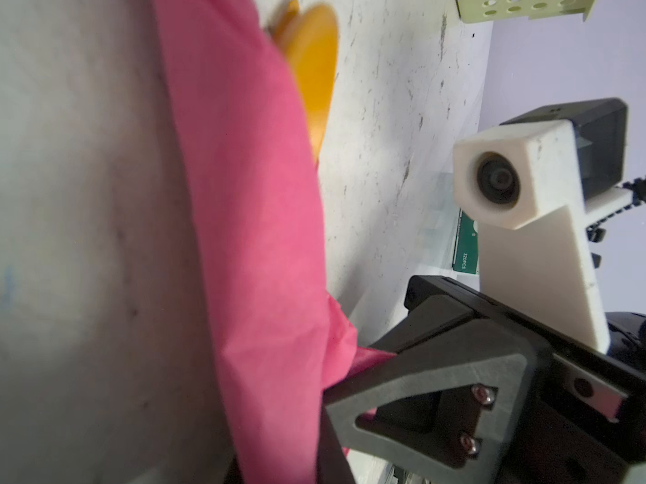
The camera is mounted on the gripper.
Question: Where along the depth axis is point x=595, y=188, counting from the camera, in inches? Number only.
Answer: 4.6

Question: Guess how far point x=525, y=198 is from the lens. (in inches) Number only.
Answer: 4.2

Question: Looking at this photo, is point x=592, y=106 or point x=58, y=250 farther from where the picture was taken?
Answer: point x=592, y=106

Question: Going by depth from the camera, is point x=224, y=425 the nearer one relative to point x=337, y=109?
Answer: Yes

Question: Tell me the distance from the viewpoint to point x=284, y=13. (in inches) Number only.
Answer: 3.0

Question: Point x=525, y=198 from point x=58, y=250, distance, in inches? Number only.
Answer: 4.9

